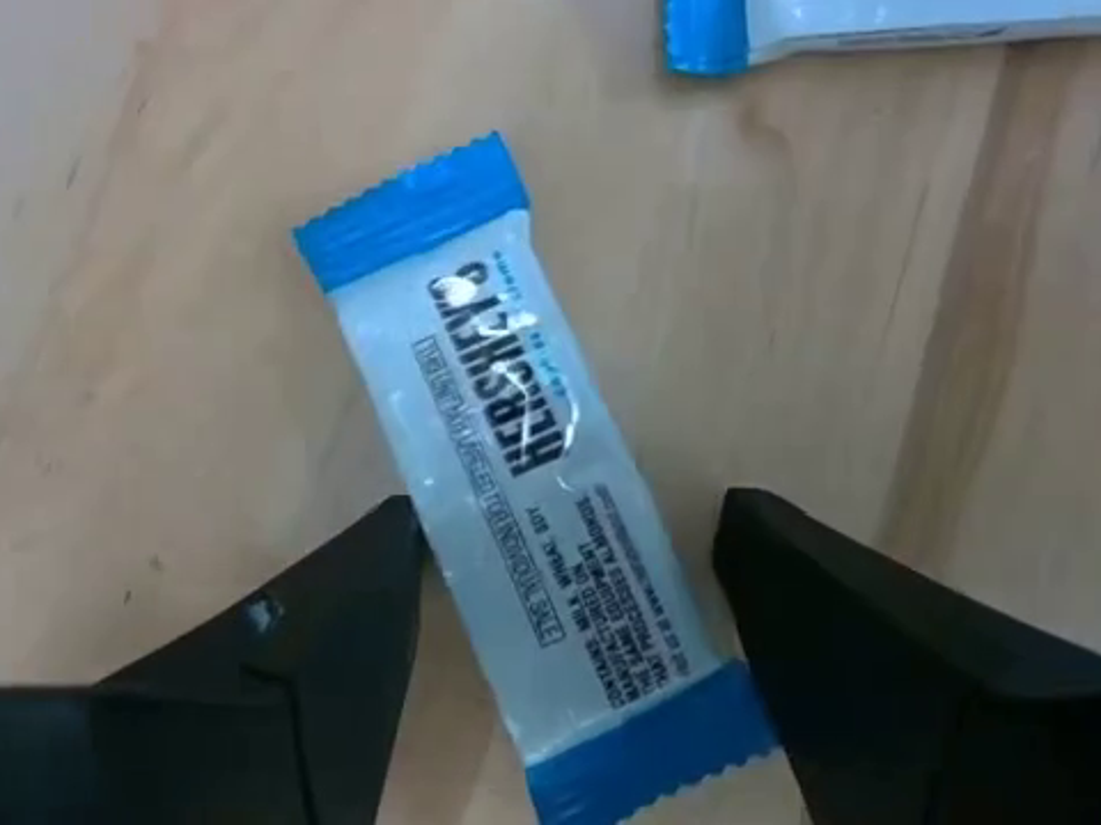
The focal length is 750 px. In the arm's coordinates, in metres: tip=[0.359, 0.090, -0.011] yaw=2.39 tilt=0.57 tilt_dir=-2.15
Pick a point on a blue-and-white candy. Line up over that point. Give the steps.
Blue-and-white candy: pixel (524, 468)
Going straight down, the gripper lands at: (593, 535)
Gap right in the picture ~ -0.010 m
Gap up in the picture ~ 0.009 m
Picture right, in the arm's axes = (cos(yaw), sin(yaw)) = (cos(2.39), sin(2.39)) = (-0.731, 0.683)
Picture up, in the arm's axes = (-sin(yaw), cos(yaw)) = (-0.683, -0.731)
Move = gap right * picture right + gap up * picture up = -0.010 * (-0.731, 0.683) + 0.009 * (-0.683, -0.731) = (0.001, -0.013) m
Goal = tip + move = (0.359, 0.090) + (0.001, -0.013) = (0.360, 0.077) m
Length of the move = sqrt(0.001**2 + (-0.013)**2) = 0.013 m
Lined up before the move (within 0.02 m)? 0.013 < 0.02, so yes
